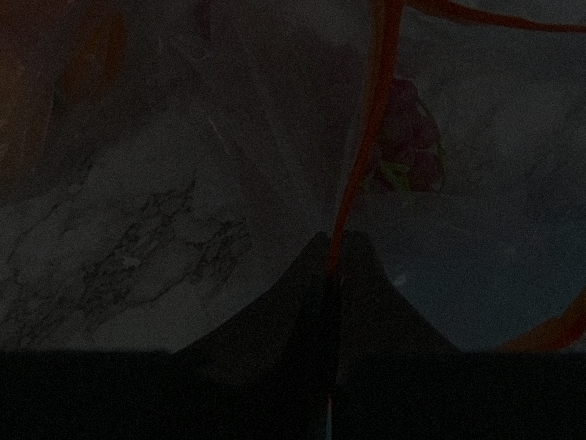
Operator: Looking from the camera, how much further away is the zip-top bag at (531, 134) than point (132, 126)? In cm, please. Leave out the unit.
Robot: 6.6
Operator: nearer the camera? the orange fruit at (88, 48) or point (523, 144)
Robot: orange fruit at (88, 48)
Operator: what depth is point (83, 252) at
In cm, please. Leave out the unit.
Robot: 32.6
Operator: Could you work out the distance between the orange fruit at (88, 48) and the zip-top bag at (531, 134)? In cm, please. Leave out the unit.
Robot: 28.4
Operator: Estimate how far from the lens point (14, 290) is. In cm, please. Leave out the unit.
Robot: 32.0
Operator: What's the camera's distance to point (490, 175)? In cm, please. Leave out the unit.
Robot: 38.6
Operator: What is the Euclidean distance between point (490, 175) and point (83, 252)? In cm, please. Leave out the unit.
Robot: 24.9
